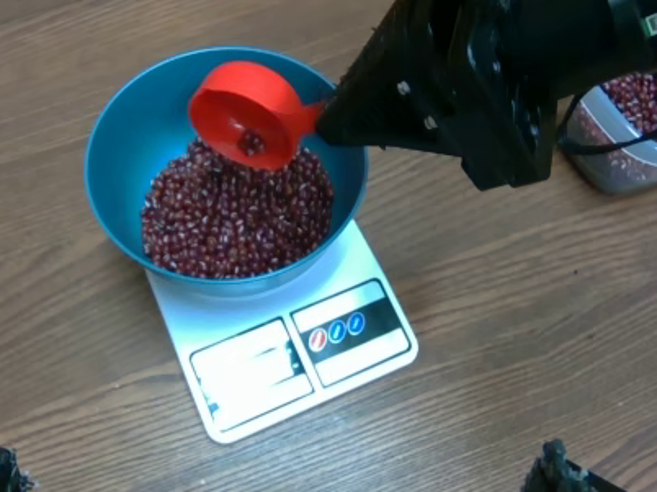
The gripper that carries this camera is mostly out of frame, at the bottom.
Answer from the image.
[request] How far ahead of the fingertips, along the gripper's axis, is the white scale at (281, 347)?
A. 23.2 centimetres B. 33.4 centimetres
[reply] A. 23.2 centimetres
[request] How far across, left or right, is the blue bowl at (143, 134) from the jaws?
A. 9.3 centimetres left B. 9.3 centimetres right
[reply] A. 9.3 centimetres left
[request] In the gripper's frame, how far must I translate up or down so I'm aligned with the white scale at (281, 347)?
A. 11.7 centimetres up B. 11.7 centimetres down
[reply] B. 11.7 centimetres down
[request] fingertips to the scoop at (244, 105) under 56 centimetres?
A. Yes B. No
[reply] A. Yes
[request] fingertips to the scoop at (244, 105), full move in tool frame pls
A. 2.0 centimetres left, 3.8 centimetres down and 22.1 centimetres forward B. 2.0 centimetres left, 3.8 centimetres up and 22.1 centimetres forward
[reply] B. 2.0 centimetres left, 3.8 centimetres up and 22.1 centimetres forward
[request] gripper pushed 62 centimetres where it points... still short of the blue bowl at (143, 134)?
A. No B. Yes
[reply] A. No
